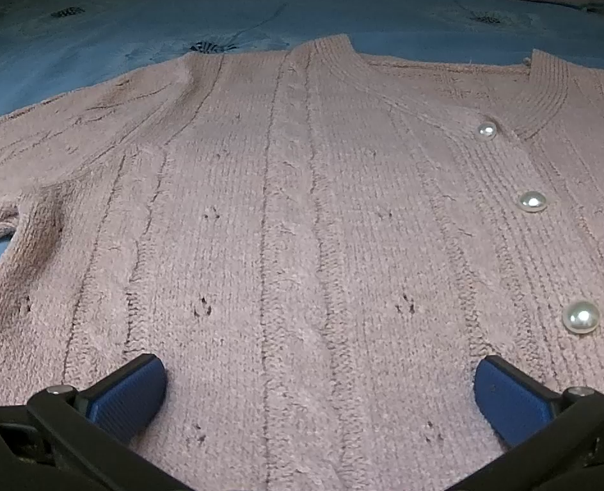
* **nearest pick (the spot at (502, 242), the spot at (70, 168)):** the spot at (502, 242)
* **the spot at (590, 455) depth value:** 74 mm
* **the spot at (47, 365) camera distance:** 147 mm
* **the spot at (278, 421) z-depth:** 140 mm
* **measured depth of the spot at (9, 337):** 154 mm
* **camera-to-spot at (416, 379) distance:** 151 mm
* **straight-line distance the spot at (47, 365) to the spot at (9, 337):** 23 mm
